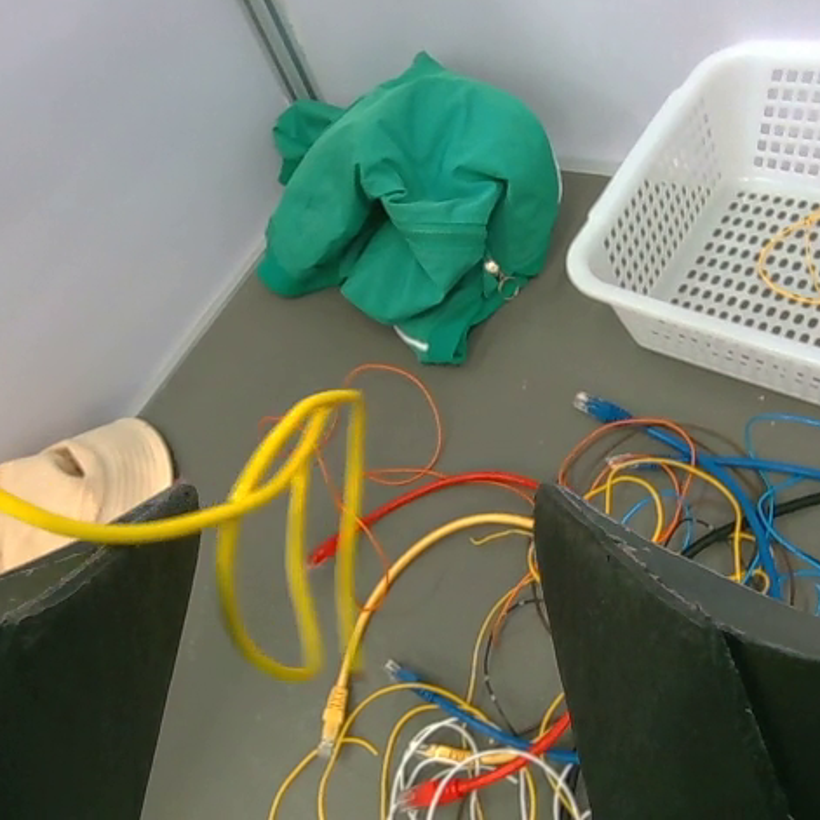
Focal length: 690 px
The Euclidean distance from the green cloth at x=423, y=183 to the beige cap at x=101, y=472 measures 36.9cm.
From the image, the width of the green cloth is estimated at 20.4cm.
